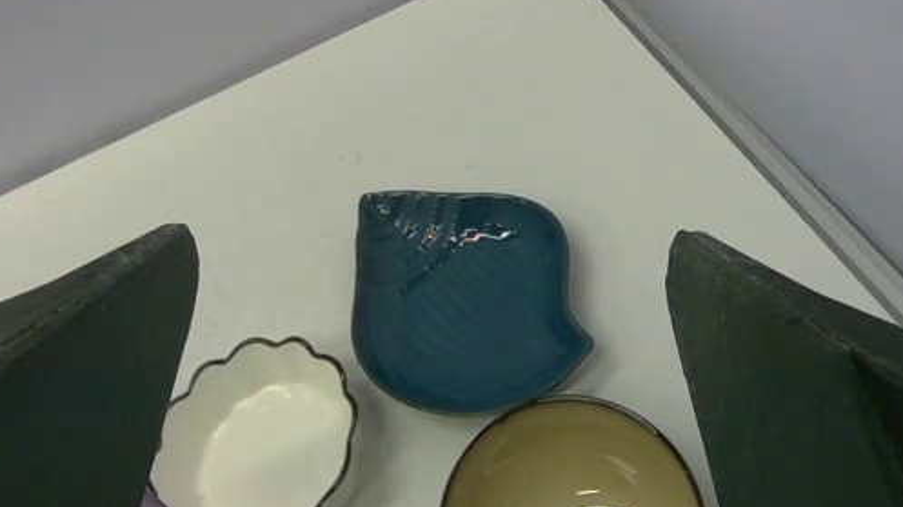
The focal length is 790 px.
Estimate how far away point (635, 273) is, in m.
0.528
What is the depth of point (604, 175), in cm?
58.9
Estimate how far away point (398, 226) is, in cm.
58.1
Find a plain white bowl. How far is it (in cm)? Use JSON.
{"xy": [249, 473], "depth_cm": 50.7}
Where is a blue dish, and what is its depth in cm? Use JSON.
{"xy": [475, 340], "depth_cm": 51.5}
